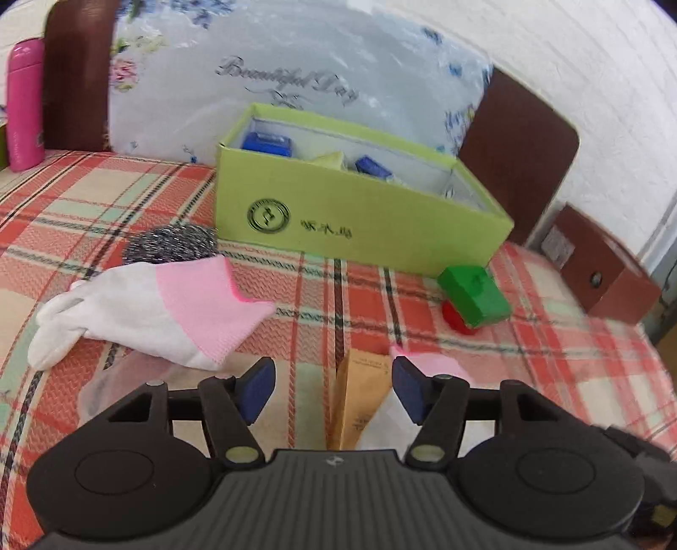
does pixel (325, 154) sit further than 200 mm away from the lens Yes.
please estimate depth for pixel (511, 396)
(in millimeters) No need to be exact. 81 mm.
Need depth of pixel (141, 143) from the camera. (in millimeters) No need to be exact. 343 mm.
